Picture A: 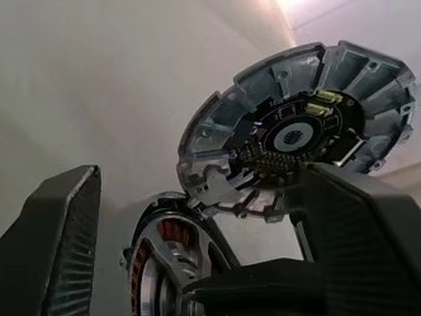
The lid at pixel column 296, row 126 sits 15.8 cm from the camera.
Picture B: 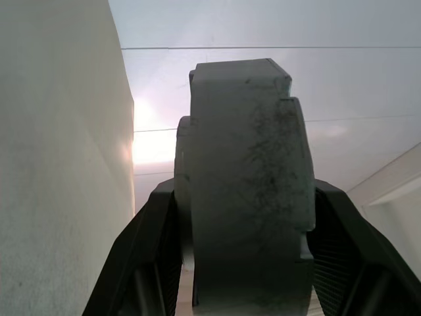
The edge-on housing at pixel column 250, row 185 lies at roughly 6.8 cm from the camera.
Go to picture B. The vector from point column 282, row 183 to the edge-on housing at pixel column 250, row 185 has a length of 0.9 cm.
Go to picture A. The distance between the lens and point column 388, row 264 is 7.3 cm.
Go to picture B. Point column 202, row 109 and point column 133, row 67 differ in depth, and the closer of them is point column 202, row 109.
